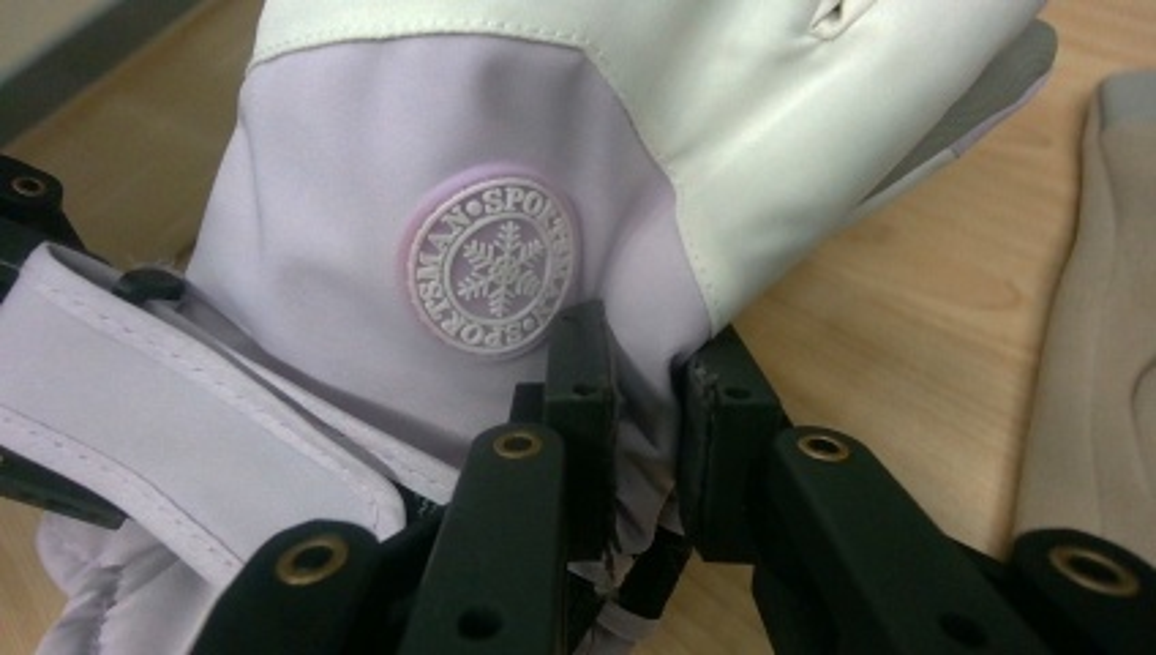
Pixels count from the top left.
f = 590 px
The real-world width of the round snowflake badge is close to 1 inch.
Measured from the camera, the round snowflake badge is 4 inches away.
